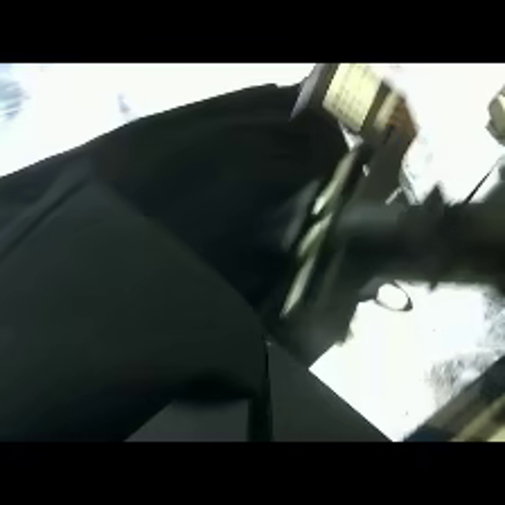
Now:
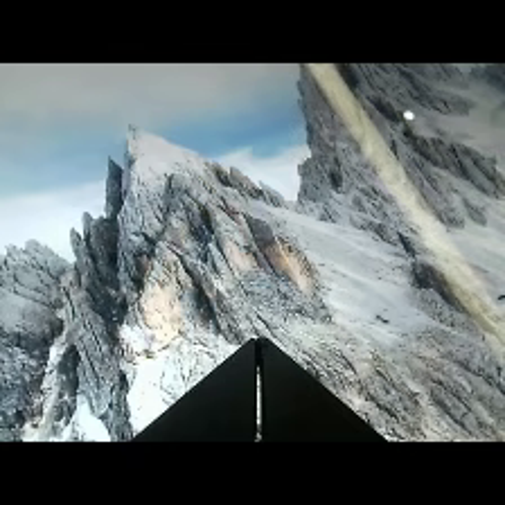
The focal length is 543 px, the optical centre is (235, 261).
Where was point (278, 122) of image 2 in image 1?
out of view
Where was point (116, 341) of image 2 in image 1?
out of view
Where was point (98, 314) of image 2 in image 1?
out of view
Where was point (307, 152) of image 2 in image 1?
out of view
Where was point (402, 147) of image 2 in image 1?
out of view
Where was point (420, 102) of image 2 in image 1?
out of view
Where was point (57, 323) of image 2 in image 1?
out of view
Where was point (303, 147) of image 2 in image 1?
out of view
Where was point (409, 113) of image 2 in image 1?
out of view
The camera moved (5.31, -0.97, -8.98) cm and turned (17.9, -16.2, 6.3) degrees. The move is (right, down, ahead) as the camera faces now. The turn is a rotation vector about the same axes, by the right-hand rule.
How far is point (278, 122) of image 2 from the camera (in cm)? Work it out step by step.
Match in image 1: out of view, so can't triangulate
Depth by eye ~ 68.7 cm
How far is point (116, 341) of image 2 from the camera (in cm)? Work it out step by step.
Match in image 1: out of view, so can't triangulate
Depth by eye ~ 52.7 cm
